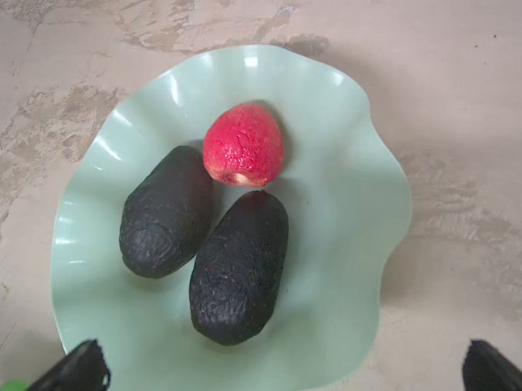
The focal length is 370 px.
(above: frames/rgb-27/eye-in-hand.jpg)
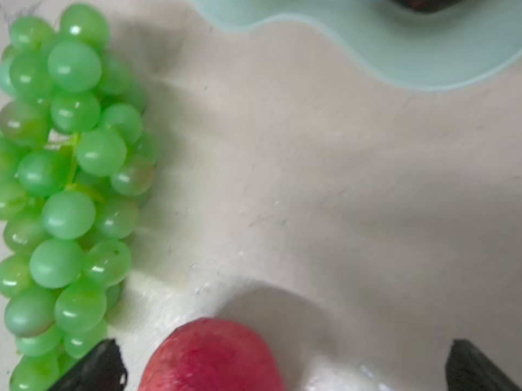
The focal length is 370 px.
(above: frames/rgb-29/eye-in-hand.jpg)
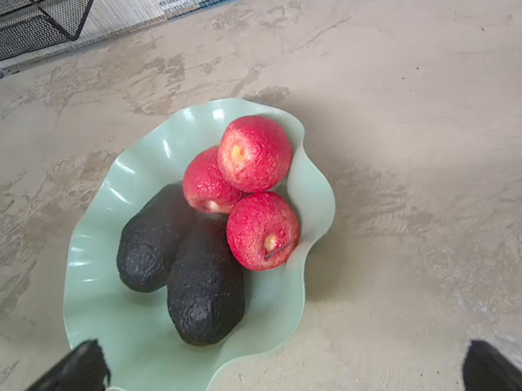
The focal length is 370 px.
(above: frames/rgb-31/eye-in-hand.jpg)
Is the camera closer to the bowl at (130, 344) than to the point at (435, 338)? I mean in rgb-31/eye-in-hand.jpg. no
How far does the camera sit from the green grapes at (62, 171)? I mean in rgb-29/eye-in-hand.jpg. The distance from the camera to the green grapes at (62, 171) is 6.5 inches.
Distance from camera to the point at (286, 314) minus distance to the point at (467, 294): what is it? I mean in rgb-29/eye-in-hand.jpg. Along the optical axis, the point at (286, 314) is offset behind the point at (467, 294) by 0.9 inches.
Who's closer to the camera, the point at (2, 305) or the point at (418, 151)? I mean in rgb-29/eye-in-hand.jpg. Of the point at (418, 151) and the point at (2, 305), the one nearer the lens is the point at (418, 151).
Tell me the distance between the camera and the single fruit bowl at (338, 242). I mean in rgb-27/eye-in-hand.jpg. The single fruit bowl at (338, 242) has a depth from the camera of 9.5 inches.
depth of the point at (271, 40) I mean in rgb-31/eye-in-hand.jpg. In camera coordinates, the point at (271, 40) has a depth of 17.4 inches.
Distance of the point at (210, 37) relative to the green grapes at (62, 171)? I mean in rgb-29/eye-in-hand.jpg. The distance separating the green grapes at (62, 171) and the point at (210, 37) is roughly 3.8 inches.
